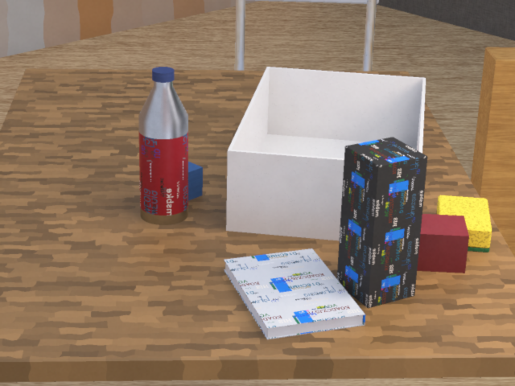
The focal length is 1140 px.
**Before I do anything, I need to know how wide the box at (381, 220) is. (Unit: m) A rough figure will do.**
Width-wise, the box at (381, 220) comes in at 0.1 metres.

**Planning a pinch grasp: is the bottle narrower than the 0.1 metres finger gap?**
yes

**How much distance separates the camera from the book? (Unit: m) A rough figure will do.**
Along the camera's viewing axis, the book is 1.4 metres out.

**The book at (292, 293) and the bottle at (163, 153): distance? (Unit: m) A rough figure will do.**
As the crow flies, the book at (292, 293) to the bottle at (163, 153) is 0.3 metres.

